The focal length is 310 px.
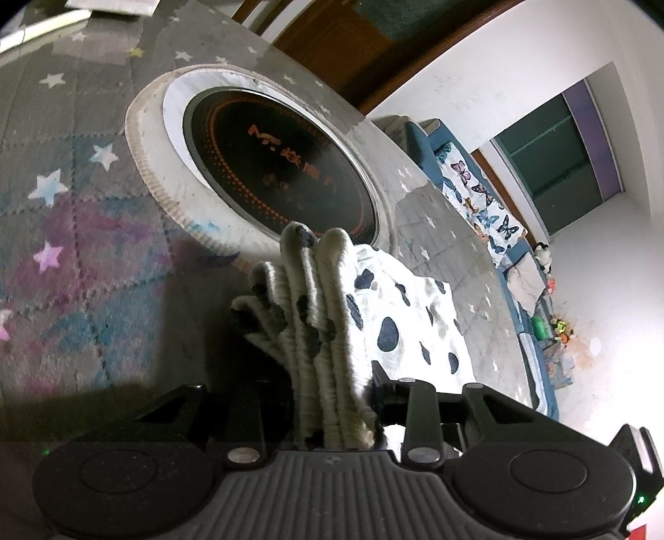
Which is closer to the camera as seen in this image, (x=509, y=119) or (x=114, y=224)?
(x=114, y=224)

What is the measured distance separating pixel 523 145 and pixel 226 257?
350.9 cm

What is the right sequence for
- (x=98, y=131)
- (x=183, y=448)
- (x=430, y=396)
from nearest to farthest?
1. (x=183, y=448)
2. (x=430, y=396)
3. (x=98, y=131)

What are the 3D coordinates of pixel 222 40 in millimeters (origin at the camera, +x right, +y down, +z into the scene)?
(-162, -365, 315)

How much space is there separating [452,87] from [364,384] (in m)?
2.36

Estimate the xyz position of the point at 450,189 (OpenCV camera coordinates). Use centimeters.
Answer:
(82.4, -72.7, 199.6)

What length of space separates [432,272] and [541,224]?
3596mm

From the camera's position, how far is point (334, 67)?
1.89 metres

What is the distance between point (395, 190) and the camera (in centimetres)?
44.1

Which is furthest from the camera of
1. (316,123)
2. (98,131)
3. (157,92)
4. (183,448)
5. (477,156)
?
(477,156)

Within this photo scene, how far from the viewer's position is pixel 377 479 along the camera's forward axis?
0.05 meters

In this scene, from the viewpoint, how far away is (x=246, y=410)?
7.9cm

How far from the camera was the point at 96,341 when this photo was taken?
10.4 cm

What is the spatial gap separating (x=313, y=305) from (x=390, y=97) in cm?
227.8

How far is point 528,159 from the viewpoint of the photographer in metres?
2.66

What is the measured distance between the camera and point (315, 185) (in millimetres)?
297

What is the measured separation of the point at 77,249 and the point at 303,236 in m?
0.11

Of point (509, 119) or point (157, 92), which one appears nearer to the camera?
point (157, 92)

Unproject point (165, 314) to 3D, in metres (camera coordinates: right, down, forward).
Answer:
(-0.083, 0.011, 0.135)

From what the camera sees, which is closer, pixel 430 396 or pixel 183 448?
pixel 183 448

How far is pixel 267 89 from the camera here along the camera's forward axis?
1.084 feet

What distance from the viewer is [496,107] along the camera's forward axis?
178.1 cm

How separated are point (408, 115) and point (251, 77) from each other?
2.04m
